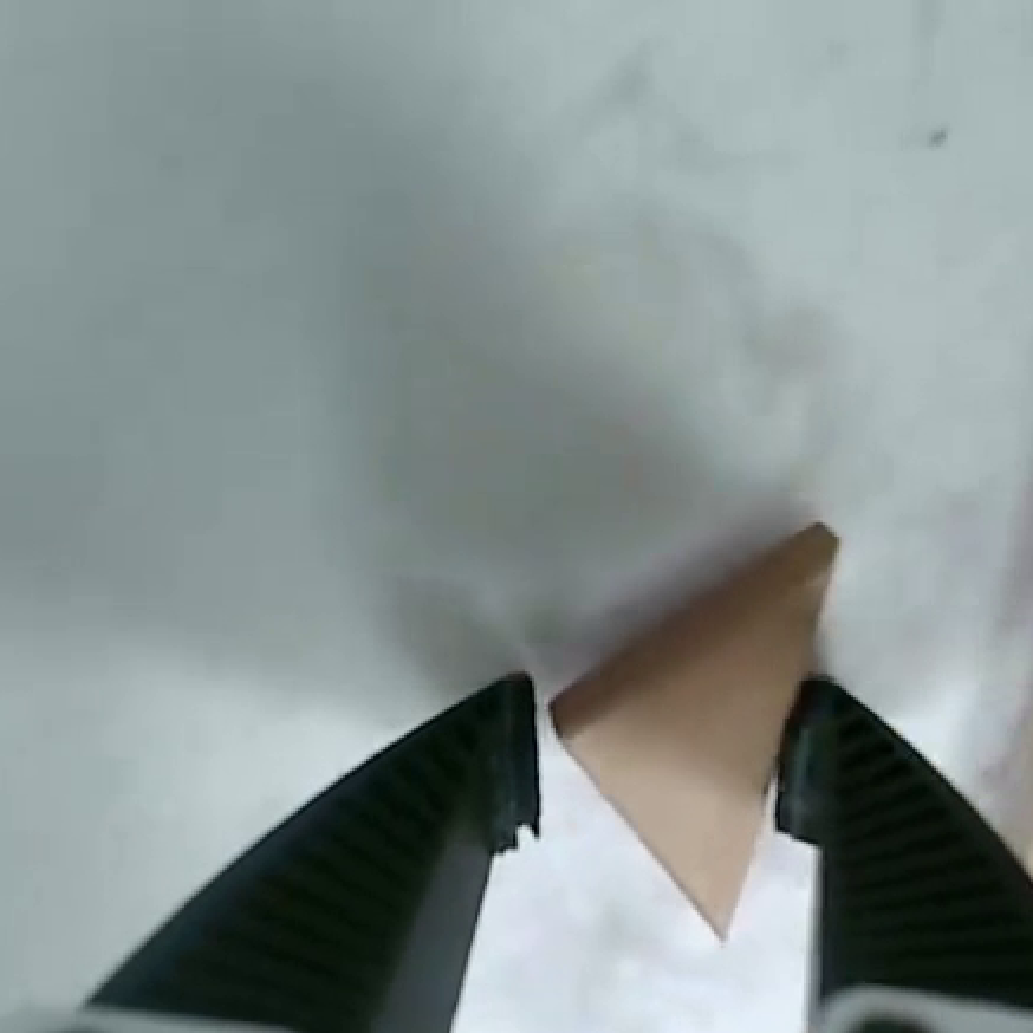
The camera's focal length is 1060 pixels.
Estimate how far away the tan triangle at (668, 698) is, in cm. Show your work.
Physical size ≈ 2.4 cm
Opposite edges: (588, 672), (781, 735)
Apparent size = √((781 − 588)² + (735 − 672)²) = 203 px
Depth = focal length × physical size / apparent size = 1060 × 2.4 / 203 = 12.5 cm
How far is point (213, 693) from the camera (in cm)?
12.9
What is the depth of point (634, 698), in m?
0.122
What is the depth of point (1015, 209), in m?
0.109
